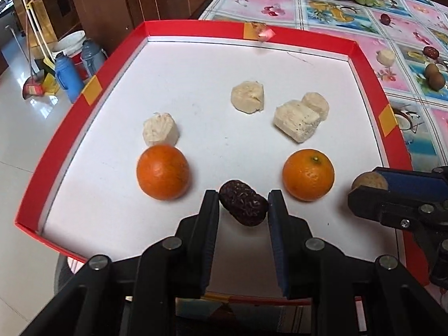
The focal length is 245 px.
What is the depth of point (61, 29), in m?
1.409
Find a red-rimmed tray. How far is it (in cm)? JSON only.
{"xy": [180, 27], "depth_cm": 26.7}
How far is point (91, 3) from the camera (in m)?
1.131
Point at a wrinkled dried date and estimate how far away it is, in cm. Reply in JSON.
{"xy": [243, 208], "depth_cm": 11.3}
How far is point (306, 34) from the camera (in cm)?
25.7
